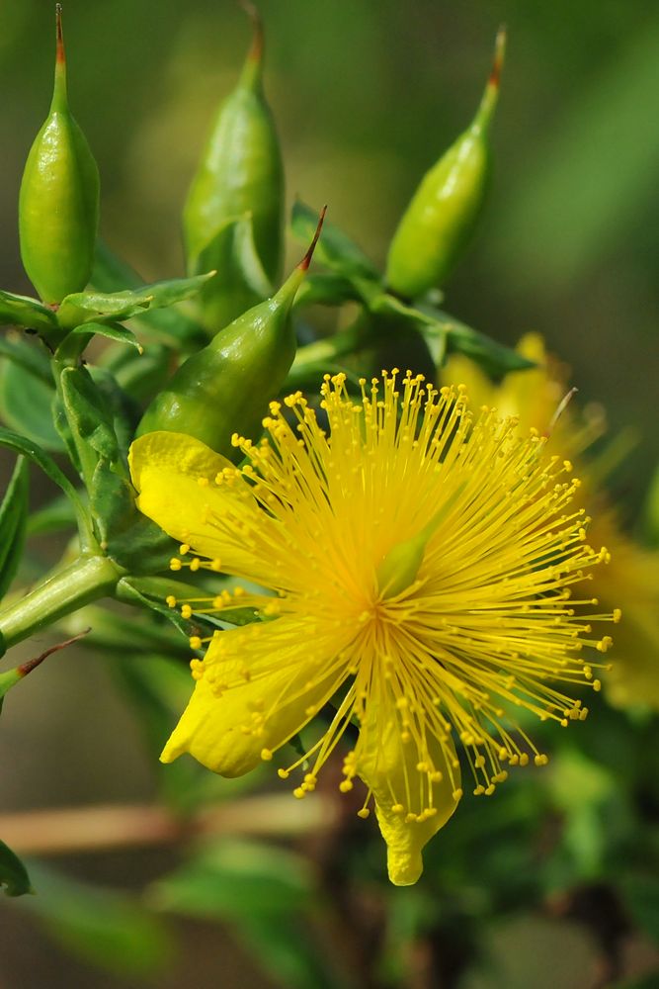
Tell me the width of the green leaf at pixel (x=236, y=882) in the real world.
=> 5 millimetres.
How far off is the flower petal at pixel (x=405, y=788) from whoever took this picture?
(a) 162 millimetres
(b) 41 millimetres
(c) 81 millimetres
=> (c) 81 millimetres
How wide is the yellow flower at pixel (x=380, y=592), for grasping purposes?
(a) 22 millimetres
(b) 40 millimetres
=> (a) 22 millimetres
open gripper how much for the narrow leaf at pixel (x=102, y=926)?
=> 5 millimetres.
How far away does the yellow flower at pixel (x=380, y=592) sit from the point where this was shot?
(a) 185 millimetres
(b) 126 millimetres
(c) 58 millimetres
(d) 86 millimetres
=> (d) 86 millimetres
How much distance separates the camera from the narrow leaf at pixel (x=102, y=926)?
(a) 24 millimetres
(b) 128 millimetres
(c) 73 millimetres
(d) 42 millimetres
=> (b) 128 millimetres
